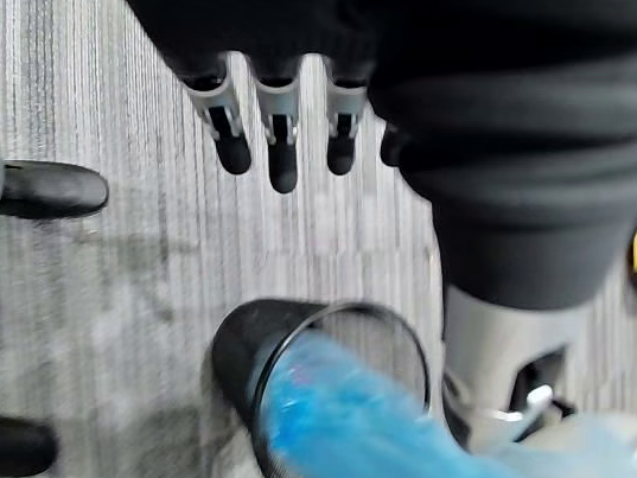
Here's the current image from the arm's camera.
Give the 3D distance separating the surface at 78,464 and the point at 368,439. -> Approximately 0.426 metres.
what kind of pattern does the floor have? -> It has thin streaky lines in light and dark grey.
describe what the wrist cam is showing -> A black and silver robot hand is over a grey floor, with a dark open container and crumpled blue plastic below it and dark shoe tips at the left.
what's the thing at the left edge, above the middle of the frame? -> toe of a black shoe
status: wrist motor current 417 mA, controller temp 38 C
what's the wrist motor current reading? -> The wrist motor current is 417 mA.
